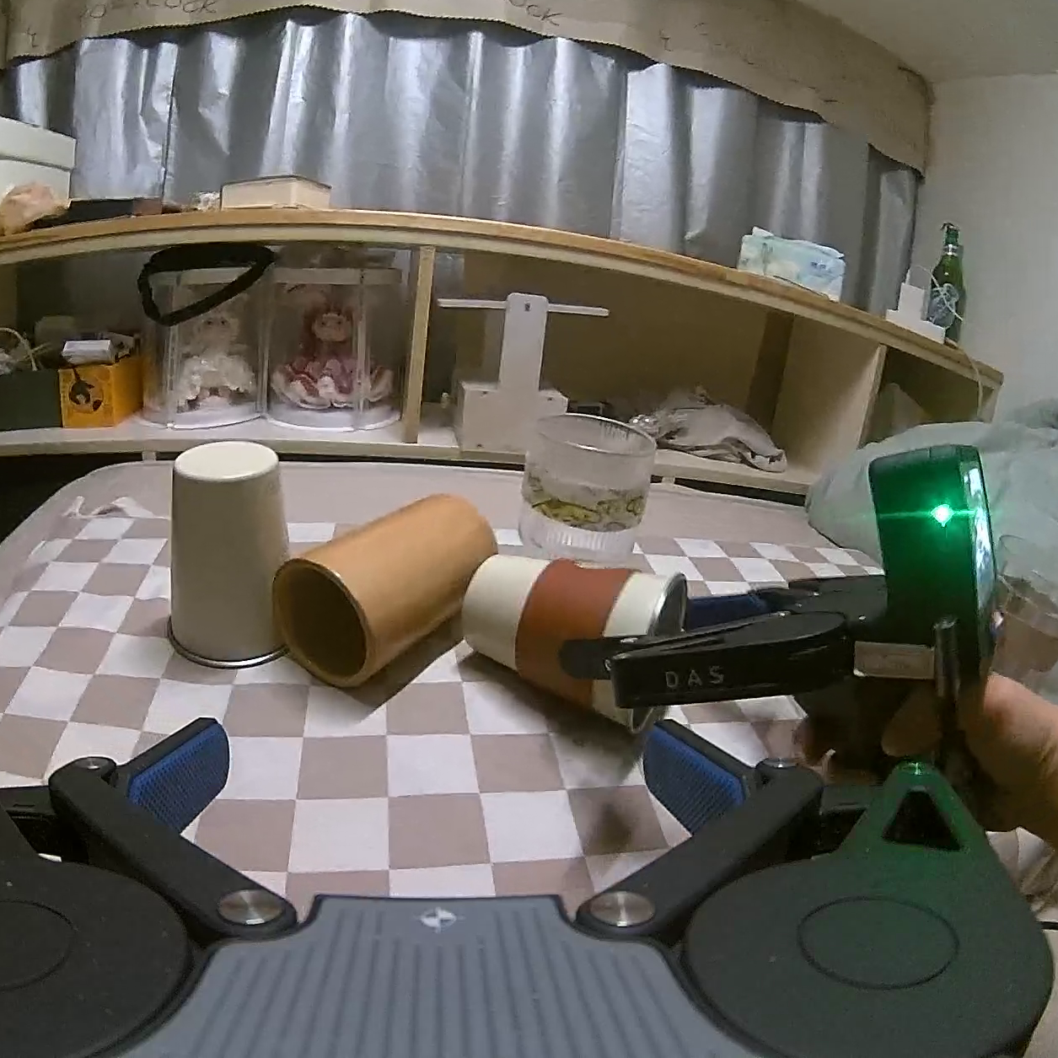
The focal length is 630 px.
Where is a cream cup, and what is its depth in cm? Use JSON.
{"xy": [228, 553], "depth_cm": 31.3}
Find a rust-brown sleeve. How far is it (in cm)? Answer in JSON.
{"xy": [556, 629], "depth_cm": 30.4}
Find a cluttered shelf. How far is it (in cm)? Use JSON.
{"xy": [438, 241], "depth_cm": 66.5}
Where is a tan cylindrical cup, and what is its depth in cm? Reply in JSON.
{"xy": [379, 595], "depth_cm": 30.6}
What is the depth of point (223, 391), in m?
0.819
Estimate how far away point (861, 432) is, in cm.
81.7
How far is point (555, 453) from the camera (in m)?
0.336
